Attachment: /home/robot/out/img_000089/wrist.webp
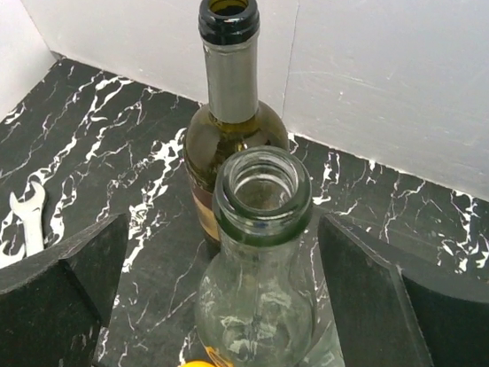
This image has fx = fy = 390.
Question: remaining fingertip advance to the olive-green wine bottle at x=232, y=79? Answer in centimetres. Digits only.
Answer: 8.1

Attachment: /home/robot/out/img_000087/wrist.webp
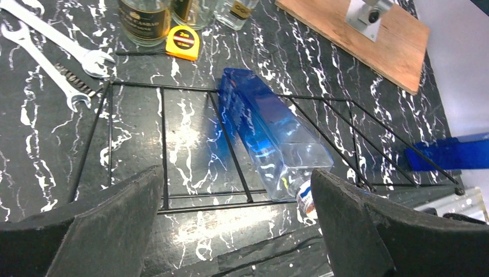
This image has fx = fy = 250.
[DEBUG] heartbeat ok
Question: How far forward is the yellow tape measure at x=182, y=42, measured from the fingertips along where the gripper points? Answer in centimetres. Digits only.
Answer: 34.1

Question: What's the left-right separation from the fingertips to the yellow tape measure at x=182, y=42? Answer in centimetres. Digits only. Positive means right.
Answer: -10.1

